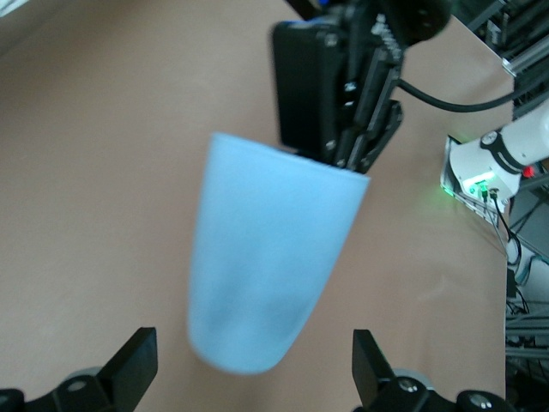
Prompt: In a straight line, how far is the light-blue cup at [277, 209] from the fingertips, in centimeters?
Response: Distance is 7.3 centimeters.

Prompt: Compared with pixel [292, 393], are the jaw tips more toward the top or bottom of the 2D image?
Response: The jaw tips are closer to the top edge than pixel [292, 393].

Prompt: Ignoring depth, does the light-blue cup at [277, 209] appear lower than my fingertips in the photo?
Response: No.

